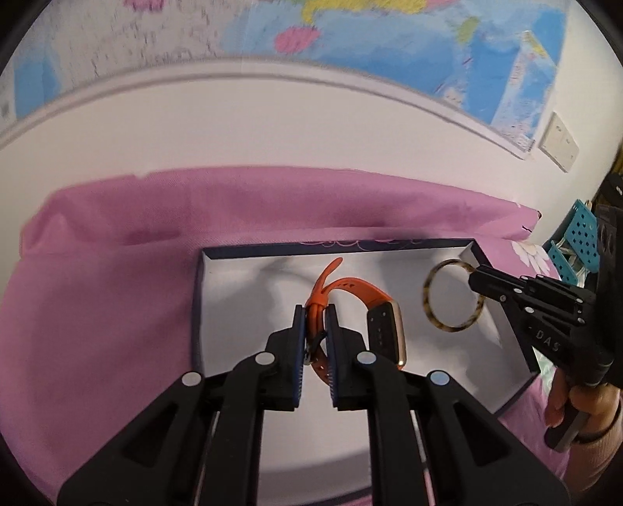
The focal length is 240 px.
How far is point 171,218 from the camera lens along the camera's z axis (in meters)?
0.22

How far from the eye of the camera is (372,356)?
0.247ft

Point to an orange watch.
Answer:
(351, 290)

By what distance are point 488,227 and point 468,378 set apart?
1.005 feet

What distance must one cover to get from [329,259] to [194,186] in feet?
0.49

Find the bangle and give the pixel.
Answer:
(432,315)

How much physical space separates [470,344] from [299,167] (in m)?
0.26

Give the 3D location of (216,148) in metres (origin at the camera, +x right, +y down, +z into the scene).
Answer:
(-0.097, -0.102, 0.210)

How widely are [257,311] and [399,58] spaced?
26.6 centimetres

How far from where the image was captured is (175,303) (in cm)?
16.4

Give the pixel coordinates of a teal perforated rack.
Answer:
(580, 241)

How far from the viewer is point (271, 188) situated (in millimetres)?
235

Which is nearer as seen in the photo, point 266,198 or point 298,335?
point 298,335

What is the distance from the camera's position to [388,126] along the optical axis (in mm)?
228

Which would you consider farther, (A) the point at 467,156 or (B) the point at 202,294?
(A) the point at 467,156

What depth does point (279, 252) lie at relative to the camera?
191 mm

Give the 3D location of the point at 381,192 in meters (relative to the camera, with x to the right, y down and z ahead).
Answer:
(0.081, -0.070, 0.269)

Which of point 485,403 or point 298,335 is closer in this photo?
point 298,335

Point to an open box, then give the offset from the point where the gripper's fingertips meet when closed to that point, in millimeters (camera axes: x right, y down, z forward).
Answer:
(241, 304), offset (-54, 6, 45)

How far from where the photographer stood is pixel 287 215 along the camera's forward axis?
0.26m

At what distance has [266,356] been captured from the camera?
7.6cm

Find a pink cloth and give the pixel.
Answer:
[97,311]
